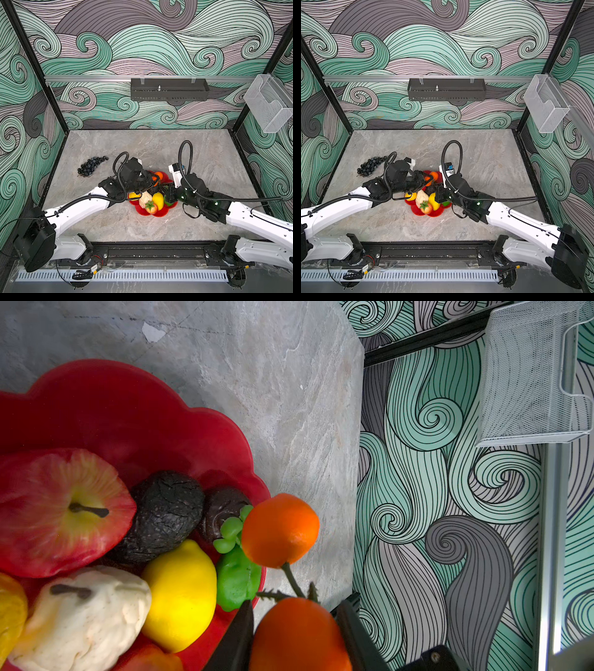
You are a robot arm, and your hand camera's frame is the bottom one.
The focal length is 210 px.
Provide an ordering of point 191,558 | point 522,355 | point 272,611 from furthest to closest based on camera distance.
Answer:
point 522,355 → point 191,558 → point 272,611

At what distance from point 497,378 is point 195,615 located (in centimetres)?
69.5

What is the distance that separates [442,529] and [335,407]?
16.80 inches

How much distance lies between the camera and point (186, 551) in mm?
183

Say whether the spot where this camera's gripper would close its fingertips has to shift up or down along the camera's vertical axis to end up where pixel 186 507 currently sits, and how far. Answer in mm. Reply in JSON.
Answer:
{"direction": "up", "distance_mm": 38}

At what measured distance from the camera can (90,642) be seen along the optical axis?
0.378ft

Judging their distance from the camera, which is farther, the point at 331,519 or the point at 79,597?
the point at 331,519

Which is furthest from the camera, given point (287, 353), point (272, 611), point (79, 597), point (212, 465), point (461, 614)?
point (461, 614)

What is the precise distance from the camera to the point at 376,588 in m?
0.662

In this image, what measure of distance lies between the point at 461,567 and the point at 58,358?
0.777 m

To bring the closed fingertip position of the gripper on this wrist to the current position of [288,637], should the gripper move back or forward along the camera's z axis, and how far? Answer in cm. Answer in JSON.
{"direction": "back", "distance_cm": 2.5}

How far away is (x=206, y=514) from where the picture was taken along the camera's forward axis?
0.195 meters

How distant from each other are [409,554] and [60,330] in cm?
74.7

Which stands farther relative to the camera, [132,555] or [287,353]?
[287,353]

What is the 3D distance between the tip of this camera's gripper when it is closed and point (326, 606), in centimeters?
45.9

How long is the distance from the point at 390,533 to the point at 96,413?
68.8cm

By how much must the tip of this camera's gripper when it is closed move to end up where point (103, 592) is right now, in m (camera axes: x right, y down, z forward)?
(-0.101, 0.000, 0.018)

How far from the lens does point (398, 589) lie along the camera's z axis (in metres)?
0.627

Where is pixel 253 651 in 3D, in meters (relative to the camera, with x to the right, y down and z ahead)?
(-0.012, 0.048, 0.066)

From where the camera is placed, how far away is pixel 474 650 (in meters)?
0.520

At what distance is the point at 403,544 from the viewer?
623 mm

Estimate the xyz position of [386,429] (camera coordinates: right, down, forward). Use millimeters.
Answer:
(300, -186, 665)

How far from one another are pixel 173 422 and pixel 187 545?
0.102 m

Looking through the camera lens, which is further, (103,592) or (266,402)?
(266,402)

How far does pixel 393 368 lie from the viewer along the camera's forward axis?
0.661m

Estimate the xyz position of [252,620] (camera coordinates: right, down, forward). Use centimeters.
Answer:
(-1.5, 4.6, 7.8)

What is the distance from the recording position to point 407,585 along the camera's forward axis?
0.614 m
